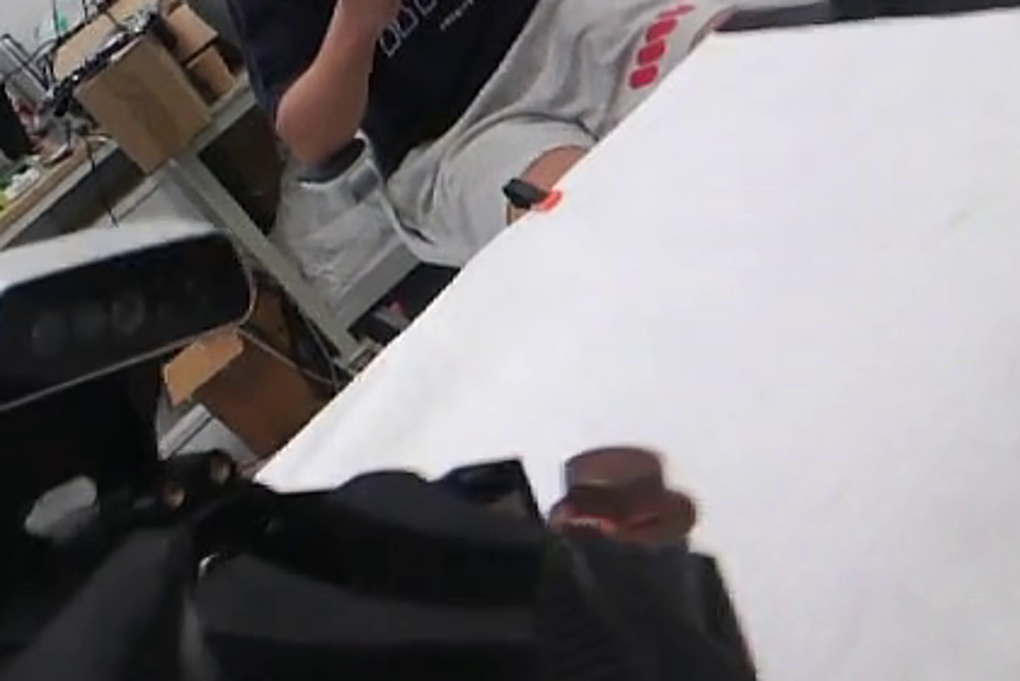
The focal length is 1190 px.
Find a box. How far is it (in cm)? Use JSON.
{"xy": [141, 100], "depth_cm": 217.4}
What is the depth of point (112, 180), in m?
2.835
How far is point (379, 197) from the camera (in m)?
1.695
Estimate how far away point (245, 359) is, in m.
2.502
